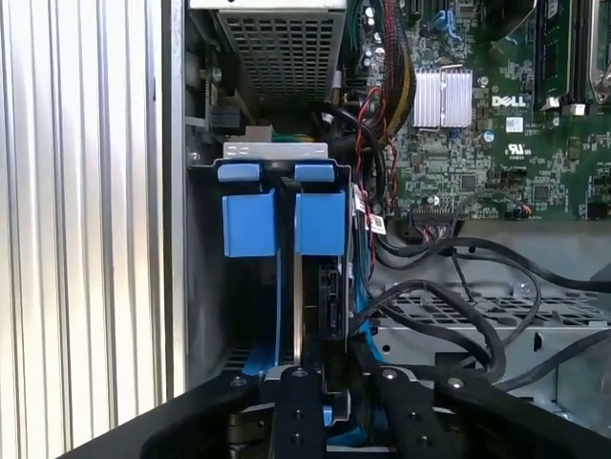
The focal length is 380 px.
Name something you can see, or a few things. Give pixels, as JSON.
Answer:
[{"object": "loose black cables", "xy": [420, 284]}]

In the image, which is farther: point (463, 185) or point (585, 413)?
point (463, 185)

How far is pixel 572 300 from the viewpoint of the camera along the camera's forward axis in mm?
282

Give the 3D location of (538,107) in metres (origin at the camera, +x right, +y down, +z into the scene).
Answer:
(0.181, -0.098, 0.289)

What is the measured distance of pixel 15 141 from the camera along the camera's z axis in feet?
1.017

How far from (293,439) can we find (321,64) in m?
0.183

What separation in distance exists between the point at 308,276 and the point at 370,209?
0.140m

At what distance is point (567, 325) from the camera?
8.74 inches

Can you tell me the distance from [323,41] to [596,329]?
216 mm

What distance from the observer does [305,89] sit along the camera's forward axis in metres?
0.239

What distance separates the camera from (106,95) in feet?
1.022

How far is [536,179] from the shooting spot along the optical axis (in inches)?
11.69

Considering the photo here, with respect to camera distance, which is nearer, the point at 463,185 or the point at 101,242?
the point at 463,185

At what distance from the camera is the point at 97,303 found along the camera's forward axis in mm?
317

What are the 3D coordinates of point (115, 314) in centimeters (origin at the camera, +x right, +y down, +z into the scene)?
(-15.9, 6.7, 31.7)

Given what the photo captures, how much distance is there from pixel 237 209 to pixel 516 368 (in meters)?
0.187

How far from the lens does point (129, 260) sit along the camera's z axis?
316 millimetres

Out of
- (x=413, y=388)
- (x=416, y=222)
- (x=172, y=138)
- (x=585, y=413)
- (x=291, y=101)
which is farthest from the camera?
(x=416, y=222)
